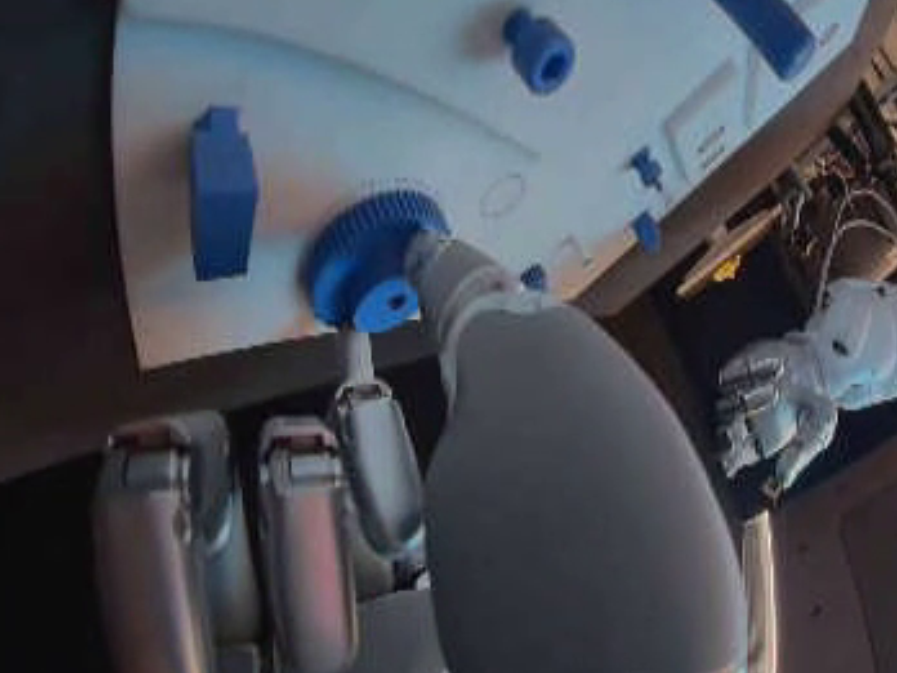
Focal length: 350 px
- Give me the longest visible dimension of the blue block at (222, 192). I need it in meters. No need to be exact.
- roughly 0.03 meters
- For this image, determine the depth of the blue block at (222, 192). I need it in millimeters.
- roughly 52 millimeters
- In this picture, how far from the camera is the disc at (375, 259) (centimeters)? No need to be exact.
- roughly 12 centimeters
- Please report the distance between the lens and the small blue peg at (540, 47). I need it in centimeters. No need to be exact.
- roughly 6 centimeters
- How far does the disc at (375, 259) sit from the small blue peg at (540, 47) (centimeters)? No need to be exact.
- roughly 8 centimeters
